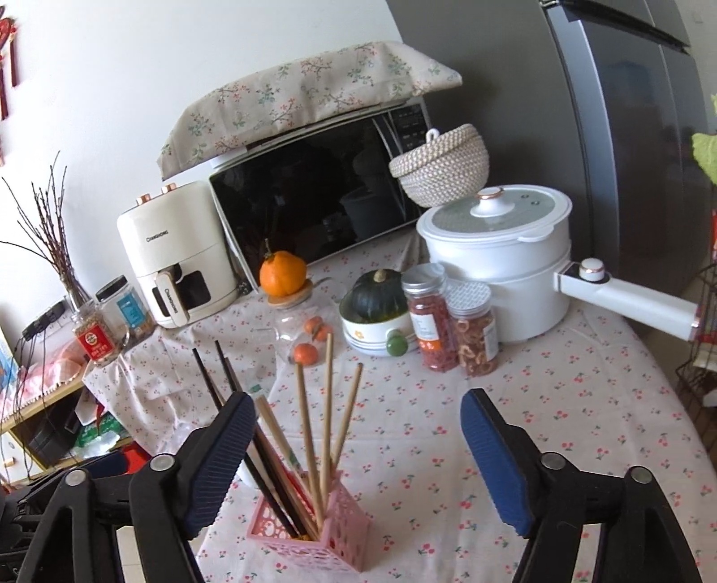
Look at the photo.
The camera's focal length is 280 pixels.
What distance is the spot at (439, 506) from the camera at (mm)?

288mm

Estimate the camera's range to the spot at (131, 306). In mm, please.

635mm

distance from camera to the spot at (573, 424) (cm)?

30.4cm

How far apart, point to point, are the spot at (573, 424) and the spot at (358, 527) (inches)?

10.3in

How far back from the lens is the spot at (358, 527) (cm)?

27.1cm

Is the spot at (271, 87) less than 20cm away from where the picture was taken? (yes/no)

no

